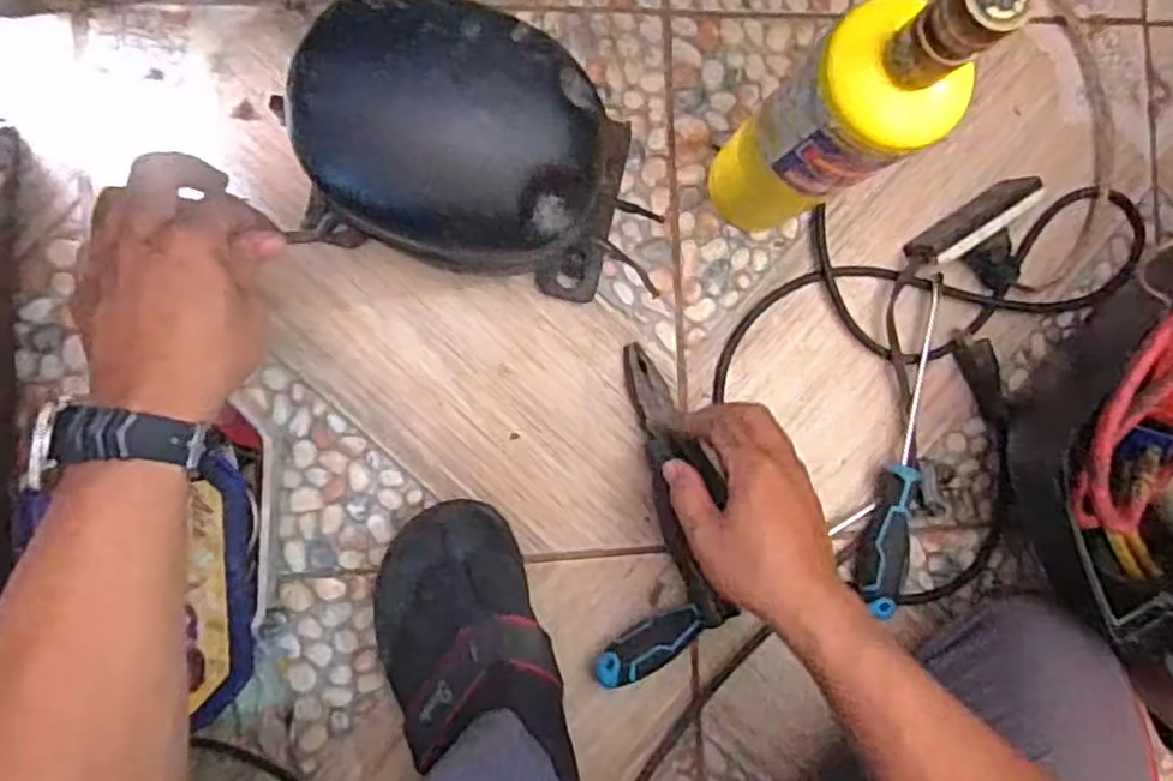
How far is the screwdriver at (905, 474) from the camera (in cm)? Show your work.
Edges: (940, 272), (873, 615)
True size parallel to the image plane ≈ 26.3 cm
Apparent size = √((940 - 873)² + (615 - 272)²) = 349 px
Focal length ≈ 820 px
Depth = focal length × true size / apparent size = 820 × 26.3 / 349 = 61.8 cm
